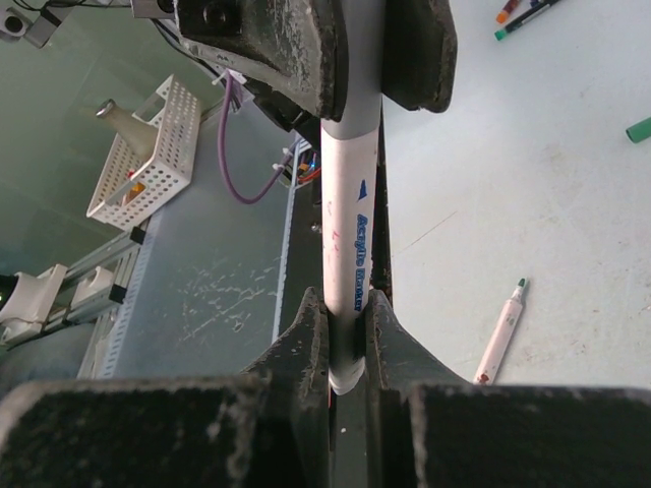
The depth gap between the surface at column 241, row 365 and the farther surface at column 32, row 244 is 46.2 inches.
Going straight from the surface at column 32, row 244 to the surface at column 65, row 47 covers 28.6 inches.
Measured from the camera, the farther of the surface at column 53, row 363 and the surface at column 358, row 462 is the surface at column 53, row 363.
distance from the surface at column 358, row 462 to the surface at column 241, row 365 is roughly 7.5 inches
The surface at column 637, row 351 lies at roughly 10.2 inches from the camera.
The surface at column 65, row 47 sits 54.3 inches from the camera.
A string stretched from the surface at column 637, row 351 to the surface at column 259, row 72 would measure 11.1 inches.
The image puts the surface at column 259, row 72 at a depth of 4.0 inches.
